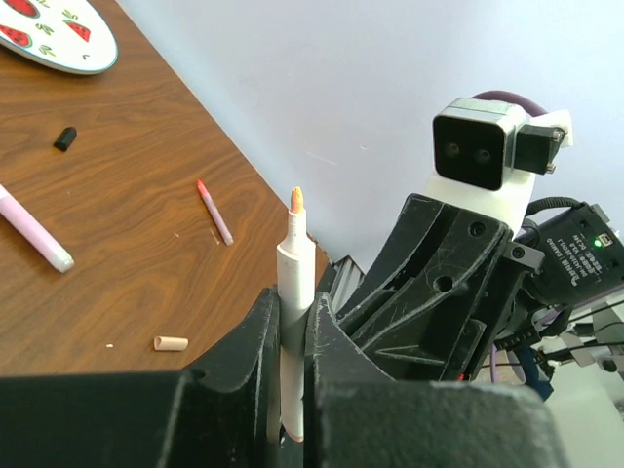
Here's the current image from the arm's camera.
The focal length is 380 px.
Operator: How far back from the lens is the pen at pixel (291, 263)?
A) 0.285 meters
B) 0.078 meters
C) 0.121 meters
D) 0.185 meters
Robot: C
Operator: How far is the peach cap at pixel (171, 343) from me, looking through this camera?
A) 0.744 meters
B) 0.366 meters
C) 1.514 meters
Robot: B
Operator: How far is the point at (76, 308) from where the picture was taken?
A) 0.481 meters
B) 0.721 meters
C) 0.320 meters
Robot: C
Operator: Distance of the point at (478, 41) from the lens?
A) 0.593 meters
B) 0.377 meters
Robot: A
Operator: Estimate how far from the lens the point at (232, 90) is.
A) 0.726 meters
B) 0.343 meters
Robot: A
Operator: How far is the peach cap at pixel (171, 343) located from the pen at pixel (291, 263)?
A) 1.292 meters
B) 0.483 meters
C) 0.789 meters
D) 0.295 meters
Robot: D
